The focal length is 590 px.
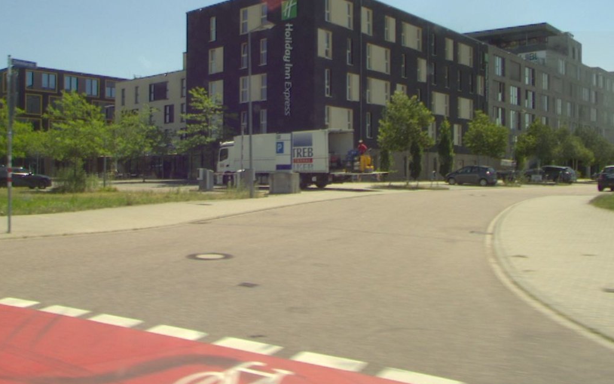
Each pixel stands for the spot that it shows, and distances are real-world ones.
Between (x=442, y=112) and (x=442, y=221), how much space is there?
50.2m

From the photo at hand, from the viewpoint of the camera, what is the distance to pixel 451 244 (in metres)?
12.9

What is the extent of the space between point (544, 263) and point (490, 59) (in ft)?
232

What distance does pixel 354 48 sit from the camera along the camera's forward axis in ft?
172

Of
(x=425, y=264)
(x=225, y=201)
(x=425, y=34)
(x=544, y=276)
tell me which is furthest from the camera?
(x=425, y=34)

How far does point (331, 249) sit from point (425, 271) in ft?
7.87

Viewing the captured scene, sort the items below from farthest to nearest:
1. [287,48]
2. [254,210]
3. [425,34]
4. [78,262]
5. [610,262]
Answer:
1. [425,34]
2. [287,48]
3. [254,210]
4. [610,262]
5. [78,262]

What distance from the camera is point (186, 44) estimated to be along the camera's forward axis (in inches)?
2242

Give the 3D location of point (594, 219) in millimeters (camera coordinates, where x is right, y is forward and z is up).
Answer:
(7903, 18089, -711)

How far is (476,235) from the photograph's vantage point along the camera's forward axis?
1529 cm

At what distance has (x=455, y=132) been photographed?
226 ft

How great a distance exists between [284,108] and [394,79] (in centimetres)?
1345

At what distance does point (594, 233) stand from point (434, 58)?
52.0 metres

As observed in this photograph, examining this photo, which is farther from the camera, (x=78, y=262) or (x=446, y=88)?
(x=446, y=88)

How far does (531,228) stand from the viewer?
653 inches

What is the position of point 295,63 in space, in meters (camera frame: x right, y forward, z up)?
(-1.04, 49.02, 10.31)

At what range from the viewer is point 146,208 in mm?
19740

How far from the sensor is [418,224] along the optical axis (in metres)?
17.1

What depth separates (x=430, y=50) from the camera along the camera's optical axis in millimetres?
63886

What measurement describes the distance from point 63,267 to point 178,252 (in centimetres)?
223

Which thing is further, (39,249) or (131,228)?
(131,228)

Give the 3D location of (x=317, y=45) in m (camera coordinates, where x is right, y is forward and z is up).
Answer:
(0.75, 47.93, 11.45)

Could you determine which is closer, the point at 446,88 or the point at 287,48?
the point at 287,48
